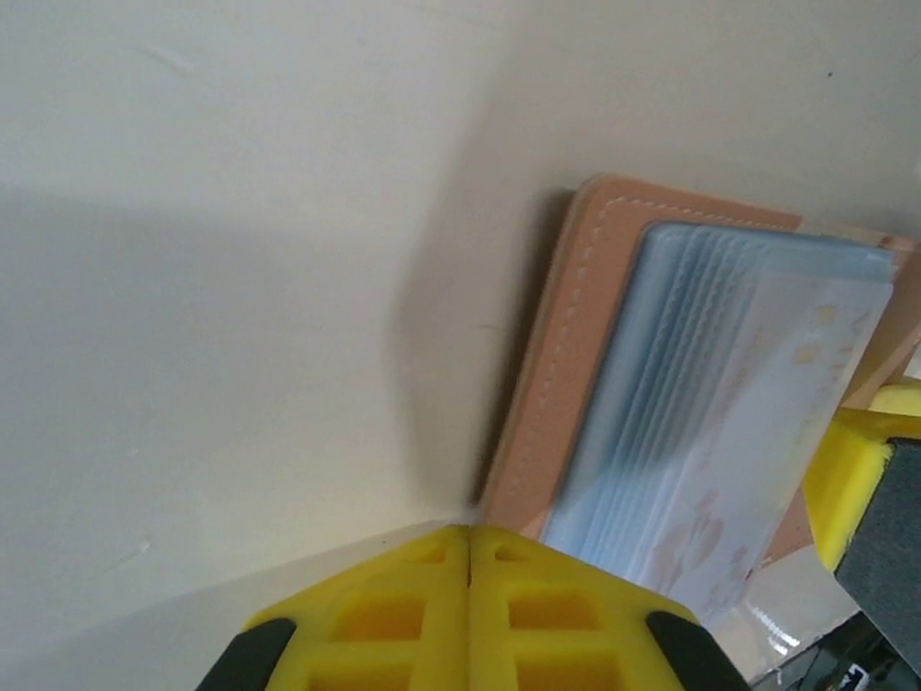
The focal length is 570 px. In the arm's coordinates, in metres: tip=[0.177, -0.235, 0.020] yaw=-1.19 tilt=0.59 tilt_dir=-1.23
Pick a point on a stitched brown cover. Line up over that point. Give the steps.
Stitched brown cover: at (612, 212)
Spot straight below the gripper: (457, 540)
Error right in the image ≈ 0.022 m
Error up in the image ≈ 0.053 m
Image right, in the arm's axes = (cos(yaw), sin(yaw)) = (cos(-1.19), sin(-1.19)) = (0.372, -0.928)
Image up, in the arm's axes = (-sin(yaw), cos(yaw)) = (0.928, 0.372)
Move = error right × image right + error up × image up = 0.022 × (0.372, -0.928) + 0.053 × (0.928, 0.372) = (0.057, -0.001) m
New position = tip + move = (0.177, -0.235) + (0.057, -0.001) = (0.234, -0.236) m
Length of the move = √(0.057² + (-0.001)²) = 0.057 m
Lined up before the move (within 0.02 m)? 0.057 ≥ 0.02, so no
